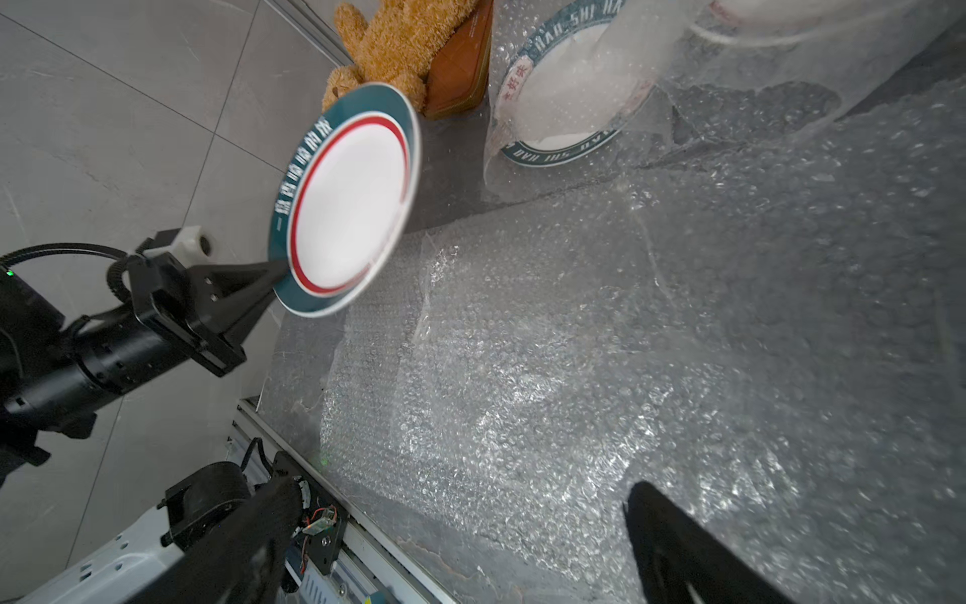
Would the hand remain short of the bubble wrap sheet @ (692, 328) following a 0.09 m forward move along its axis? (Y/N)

Y

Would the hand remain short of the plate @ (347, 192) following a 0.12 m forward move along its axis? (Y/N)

Y

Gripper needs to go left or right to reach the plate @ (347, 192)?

From what I can see, left.

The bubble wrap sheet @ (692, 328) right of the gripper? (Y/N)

Y

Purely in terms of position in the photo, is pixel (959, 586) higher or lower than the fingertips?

In the photo, pixel (959, 586) appears lower than the fingertips.

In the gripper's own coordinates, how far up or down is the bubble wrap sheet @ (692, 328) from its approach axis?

You'd move 0.037 m down.

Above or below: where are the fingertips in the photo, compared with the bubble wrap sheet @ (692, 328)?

The fingertips appear below the bubble wrap sheet @ (692, 328) in the photo.

